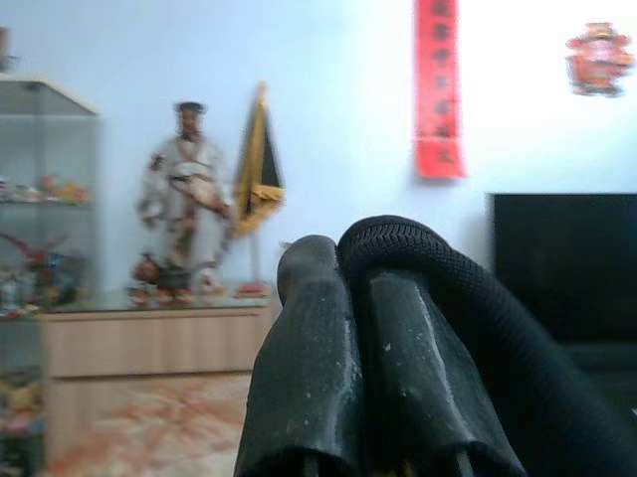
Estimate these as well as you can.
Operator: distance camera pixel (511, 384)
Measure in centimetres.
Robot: Approximately 8.3cm.
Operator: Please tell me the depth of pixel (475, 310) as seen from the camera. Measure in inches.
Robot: About 3.2in from the camera.
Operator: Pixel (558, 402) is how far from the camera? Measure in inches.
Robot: Estimated at 3.1in.
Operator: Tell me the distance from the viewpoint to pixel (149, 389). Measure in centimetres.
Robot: About 84.1cm from the camera.
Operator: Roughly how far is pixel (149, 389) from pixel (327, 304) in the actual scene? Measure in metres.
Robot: approx 0.904m
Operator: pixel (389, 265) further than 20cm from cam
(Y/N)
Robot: N
